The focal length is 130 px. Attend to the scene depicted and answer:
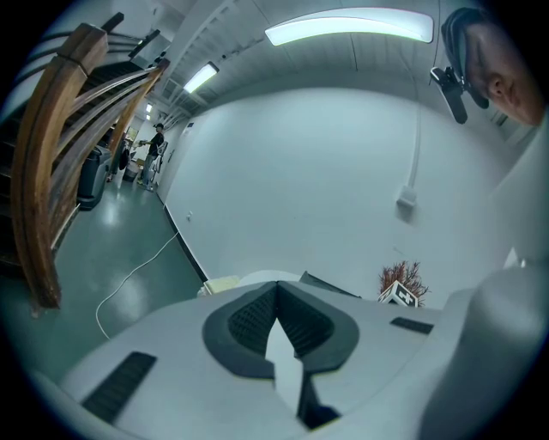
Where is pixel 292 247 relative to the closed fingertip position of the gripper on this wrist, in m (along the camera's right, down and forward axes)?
(0.099, 0.119, 0.641)

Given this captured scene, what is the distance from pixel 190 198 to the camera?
1471 millimetres

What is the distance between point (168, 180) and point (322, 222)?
2.89 meters

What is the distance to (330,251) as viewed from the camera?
0.65m

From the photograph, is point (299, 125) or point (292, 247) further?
point (299, 125)

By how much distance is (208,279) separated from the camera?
1071mm

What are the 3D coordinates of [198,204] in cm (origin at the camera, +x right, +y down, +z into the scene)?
(-86.7, -15.8, 134.6)

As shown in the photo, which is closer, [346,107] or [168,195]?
[346,107]

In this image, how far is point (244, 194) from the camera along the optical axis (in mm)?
1019

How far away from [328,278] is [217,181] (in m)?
1.28

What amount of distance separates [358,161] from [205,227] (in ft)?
4.50

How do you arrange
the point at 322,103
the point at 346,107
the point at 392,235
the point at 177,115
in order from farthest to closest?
the point at 177,115 > the point at 322,103 > the point at 346,107 > the point at 392,235

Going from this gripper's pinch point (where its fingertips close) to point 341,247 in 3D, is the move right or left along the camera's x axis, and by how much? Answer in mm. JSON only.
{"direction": "right", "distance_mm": 340}

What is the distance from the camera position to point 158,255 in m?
1.06

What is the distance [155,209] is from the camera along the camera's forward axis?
70.25 inches

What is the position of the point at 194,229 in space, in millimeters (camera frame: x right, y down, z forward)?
(-898, 123, 1308)

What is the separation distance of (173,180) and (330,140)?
2.52 metres

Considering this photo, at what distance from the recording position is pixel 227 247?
3.300ft

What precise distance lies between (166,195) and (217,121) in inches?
63.00

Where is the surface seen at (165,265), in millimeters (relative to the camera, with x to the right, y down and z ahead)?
(-1097, 463, 1027)

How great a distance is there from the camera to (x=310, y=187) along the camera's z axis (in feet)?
2.50

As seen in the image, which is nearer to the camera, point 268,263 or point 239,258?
point 268,263

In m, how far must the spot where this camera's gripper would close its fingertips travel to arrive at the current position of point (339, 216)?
0.64

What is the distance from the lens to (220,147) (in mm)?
1353

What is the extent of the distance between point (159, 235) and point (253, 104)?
2016 mm

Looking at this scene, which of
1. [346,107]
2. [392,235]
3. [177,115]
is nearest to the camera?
[392,235]

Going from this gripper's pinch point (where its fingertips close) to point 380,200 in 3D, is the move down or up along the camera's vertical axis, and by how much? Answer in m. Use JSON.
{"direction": "up", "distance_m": 0.148}
